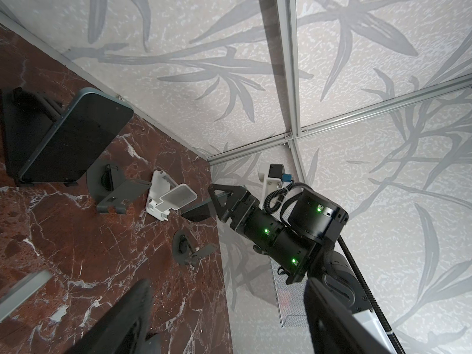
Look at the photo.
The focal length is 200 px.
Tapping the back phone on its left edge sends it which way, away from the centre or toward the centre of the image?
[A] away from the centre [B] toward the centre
[B] toward the centre
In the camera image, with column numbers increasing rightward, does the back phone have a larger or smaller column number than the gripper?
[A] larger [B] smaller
[B] smaller
